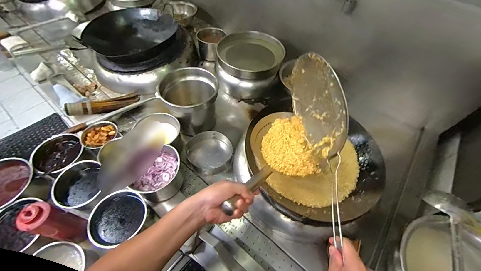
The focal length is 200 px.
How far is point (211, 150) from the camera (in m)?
0.837
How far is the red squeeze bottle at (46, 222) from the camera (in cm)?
55.1
